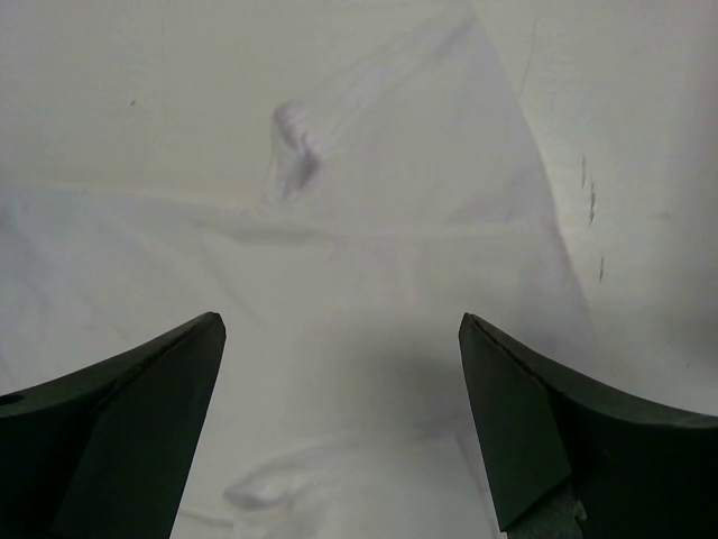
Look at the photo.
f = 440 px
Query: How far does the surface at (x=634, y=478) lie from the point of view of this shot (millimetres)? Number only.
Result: 58
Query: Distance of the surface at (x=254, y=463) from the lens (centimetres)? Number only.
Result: 30.4
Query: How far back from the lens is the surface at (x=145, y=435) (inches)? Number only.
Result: 3.8
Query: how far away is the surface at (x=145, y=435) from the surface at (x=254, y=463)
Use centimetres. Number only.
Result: 23.0
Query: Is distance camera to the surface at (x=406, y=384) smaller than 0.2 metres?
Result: no
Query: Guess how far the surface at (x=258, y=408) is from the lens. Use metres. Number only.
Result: 0.301
